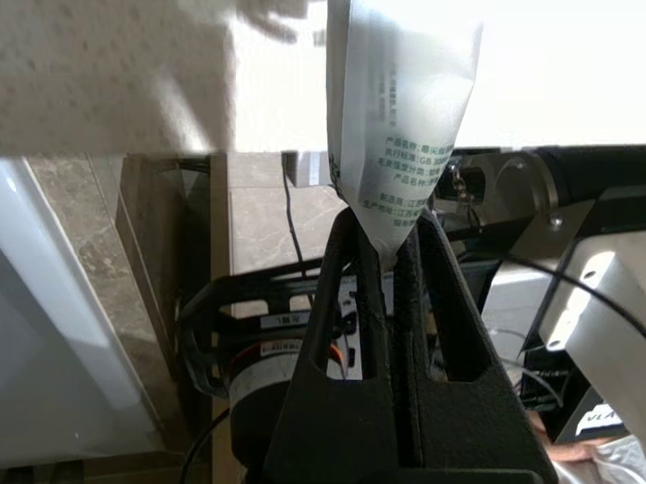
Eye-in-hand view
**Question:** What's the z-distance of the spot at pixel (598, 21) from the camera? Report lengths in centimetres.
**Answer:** Around 20.4 cm.

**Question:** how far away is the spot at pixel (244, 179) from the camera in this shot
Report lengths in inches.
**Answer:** Around 58.5 in.

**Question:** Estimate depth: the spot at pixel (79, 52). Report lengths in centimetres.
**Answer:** Around 18.9 cm.

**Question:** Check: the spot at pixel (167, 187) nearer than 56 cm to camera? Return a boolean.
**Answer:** False

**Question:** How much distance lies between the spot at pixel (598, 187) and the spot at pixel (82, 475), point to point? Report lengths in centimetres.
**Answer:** Around 133.4 cm.

